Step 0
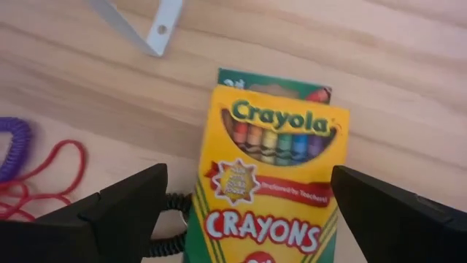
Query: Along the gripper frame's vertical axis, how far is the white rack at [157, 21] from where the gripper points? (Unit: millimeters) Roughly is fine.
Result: 71 mm up.
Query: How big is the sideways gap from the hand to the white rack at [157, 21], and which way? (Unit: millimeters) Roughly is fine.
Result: 61 mm left.
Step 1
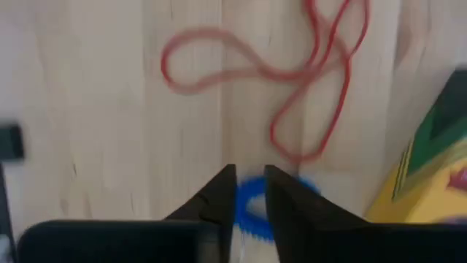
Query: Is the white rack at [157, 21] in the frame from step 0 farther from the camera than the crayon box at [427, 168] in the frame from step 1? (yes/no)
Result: Yes.
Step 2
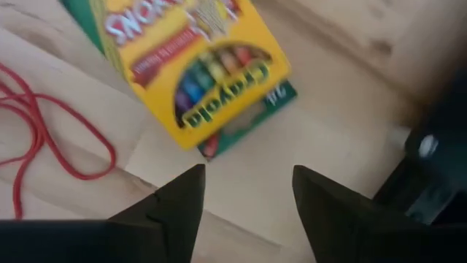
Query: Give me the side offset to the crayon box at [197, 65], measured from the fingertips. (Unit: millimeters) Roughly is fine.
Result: 27 mm left.
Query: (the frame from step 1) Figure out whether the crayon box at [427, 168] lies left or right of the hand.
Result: Right.
